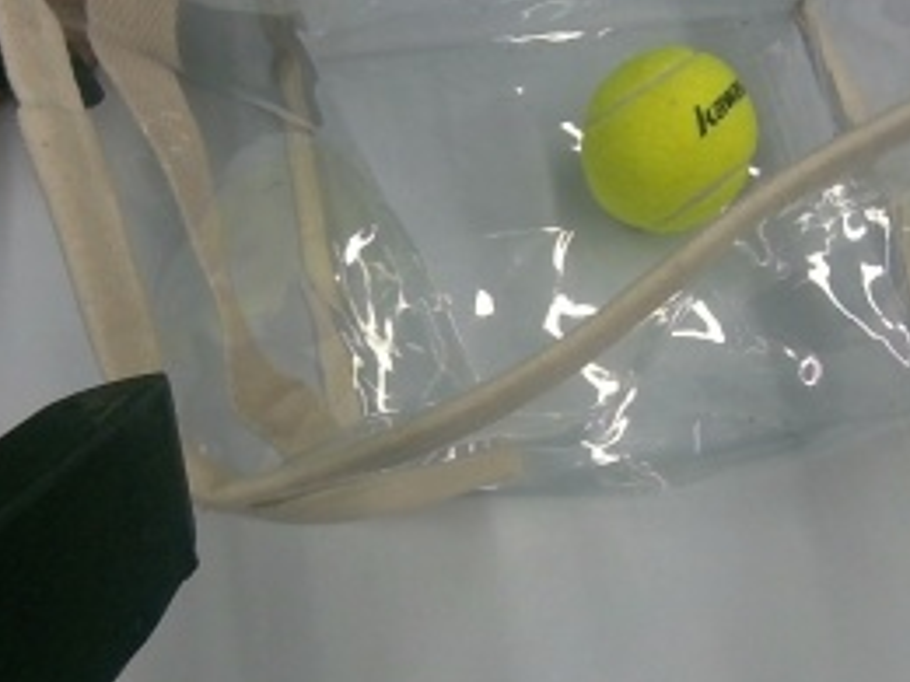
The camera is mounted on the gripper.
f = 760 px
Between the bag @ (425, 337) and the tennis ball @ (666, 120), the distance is twelve centimetres.
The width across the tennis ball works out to six centimetres.
